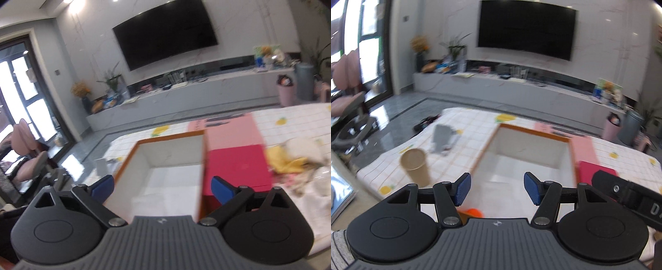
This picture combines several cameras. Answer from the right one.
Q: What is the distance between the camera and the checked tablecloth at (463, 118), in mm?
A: Maybe 683 mm.
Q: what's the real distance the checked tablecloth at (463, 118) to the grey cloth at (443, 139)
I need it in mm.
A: I'd say 208 mm.
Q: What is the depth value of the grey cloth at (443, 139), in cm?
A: 49.8 cm.
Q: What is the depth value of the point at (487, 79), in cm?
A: That's 178.9 cm.
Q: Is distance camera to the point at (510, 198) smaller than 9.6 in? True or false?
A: false
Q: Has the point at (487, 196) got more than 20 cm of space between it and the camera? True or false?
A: true
